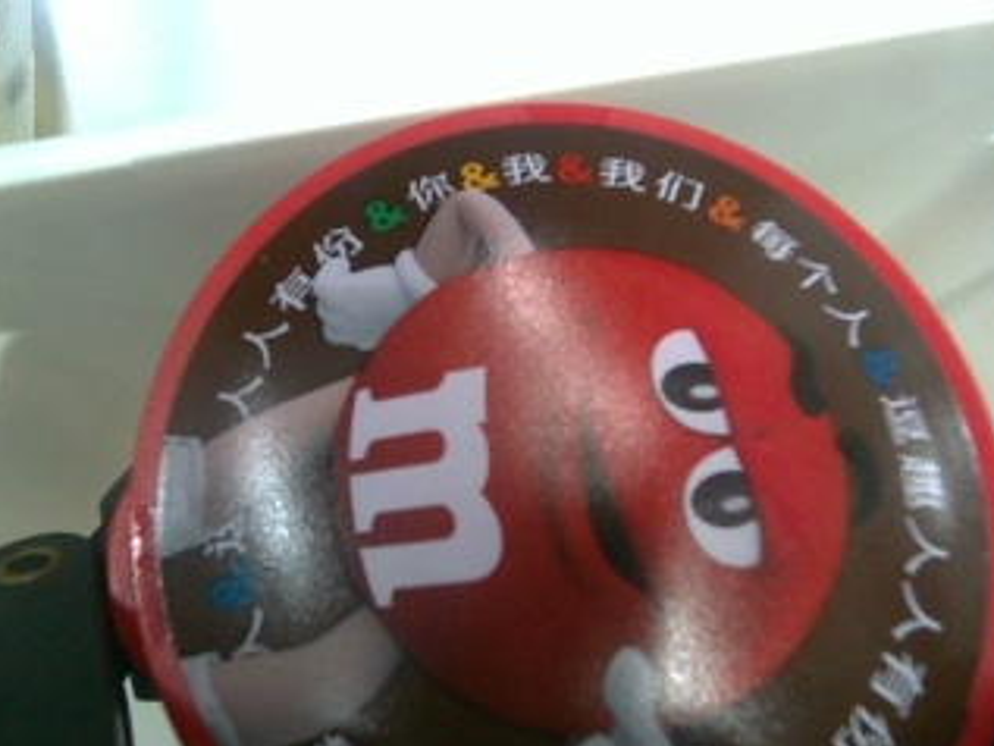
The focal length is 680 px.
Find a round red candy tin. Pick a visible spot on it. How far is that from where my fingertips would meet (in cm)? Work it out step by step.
Where the fingertips would meet: pixel (504, 415), depth ≈ 11.2 cm
Round red candy tin: pixel (569, 496), depth ≈ 4.6 cm
Ahead = object depth − fingertip depth = 4.6 − 11.2 = -6.6 cm
Right of the fingertips ≈ -0.1 cm
Down from the fingertips ≈ 0.2 cm
Distance = √(ahead² + right² + down²) = √((-6.6)² + (-0.1)² + 0.2²) = 6.6 cm
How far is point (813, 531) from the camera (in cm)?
4.6
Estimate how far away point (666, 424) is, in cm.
4.7
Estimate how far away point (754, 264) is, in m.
0.051
